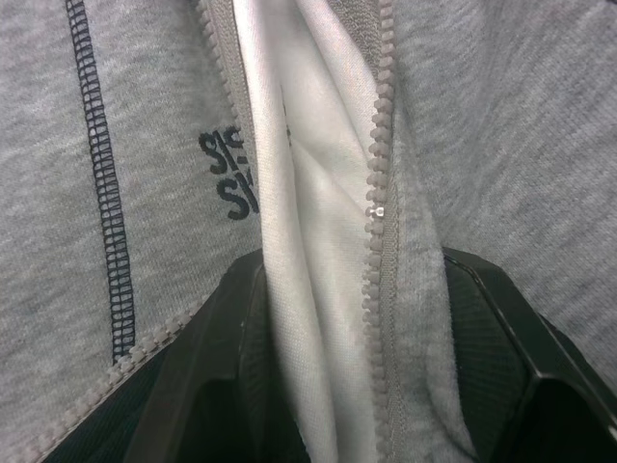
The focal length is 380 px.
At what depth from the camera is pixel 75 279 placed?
0.296 feet

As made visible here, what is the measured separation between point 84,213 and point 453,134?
0.303ft

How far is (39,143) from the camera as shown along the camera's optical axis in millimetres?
97

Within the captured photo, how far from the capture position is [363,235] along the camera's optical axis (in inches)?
3.53

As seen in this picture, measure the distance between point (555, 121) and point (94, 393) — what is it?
0.378ft

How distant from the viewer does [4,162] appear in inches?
3.83

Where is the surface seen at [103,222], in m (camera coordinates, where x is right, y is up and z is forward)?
(-0.050, 0.003, 0.092)

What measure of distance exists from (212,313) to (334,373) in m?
0.032

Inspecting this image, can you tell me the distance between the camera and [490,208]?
85 millimetres

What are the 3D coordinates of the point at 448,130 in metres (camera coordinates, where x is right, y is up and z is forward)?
(0.035, 0.025, 0.094)

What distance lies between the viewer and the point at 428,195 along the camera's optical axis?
9.3 centimetres

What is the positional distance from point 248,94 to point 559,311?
86mm

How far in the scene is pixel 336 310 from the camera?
8.7 centimetres

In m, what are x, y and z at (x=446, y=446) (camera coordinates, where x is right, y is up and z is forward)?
(0.028, -0.043, 0.076)

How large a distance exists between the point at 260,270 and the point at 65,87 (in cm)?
7.4

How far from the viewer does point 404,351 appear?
8.0 centimetres

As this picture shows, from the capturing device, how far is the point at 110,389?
8.3cm

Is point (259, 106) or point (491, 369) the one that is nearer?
point (491, 369)

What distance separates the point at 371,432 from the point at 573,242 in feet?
0.186

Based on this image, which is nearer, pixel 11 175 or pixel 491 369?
pixel 491 369

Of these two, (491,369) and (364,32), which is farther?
(364,32)
